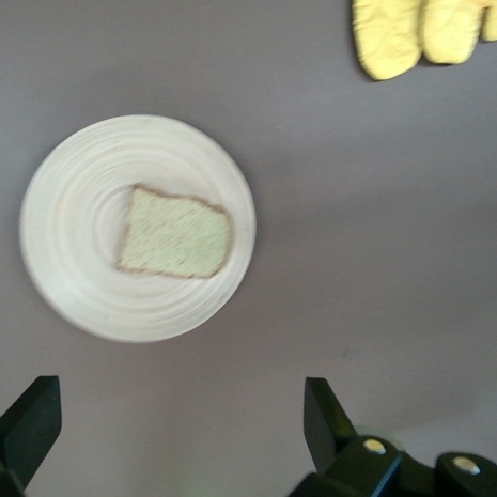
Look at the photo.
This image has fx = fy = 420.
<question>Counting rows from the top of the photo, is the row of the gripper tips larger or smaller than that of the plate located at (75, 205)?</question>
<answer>larger</answer>
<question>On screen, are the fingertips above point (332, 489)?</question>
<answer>yes</answer>
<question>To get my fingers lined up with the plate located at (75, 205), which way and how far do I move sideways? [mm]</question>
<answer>168 left</answer>
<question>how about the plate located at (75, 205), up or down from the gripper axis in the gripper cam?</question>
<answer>up</answer>
